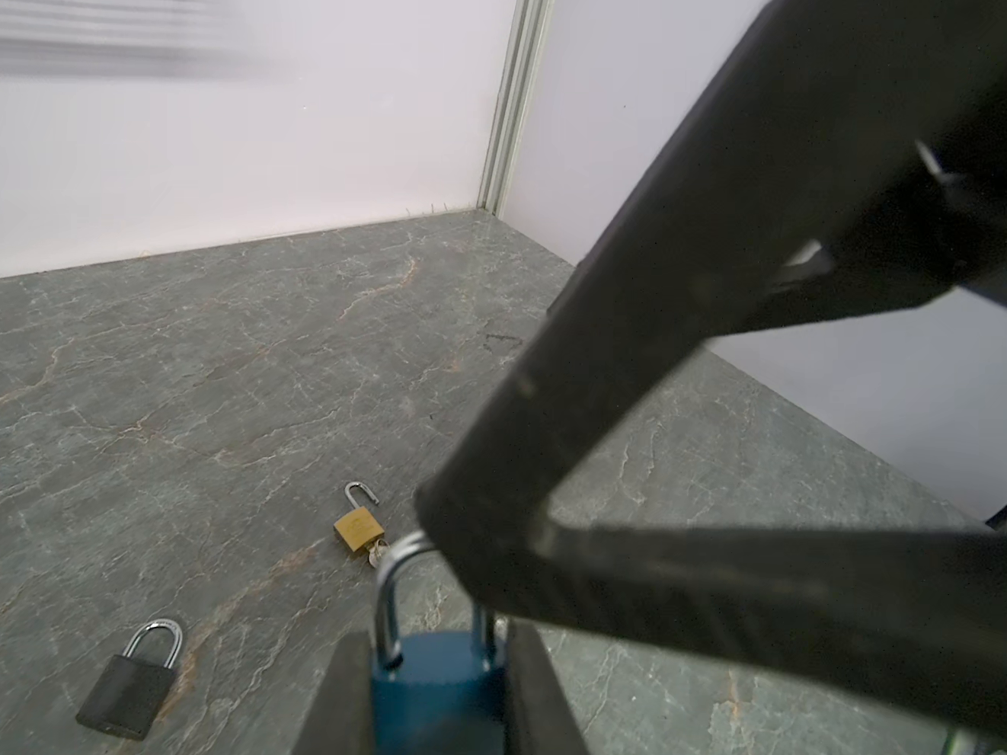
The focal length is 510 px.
(1) Find the true width of the black padlock near x=121, y=707. [centimeters] Tell me briefly.
Solution: The black padlock near x=121, y=707 is roughly 3.3 centimetres across.
(2) Who's farther from the camera here, the blue padlock near x=436, y=672 or the black padlock near x=121, y=707? Answer in a sentence.
Solution: Between the blue padlock near x=436, y=672 and the black padlock near x=121, y=707, the more distant from the lens is the black padlock.
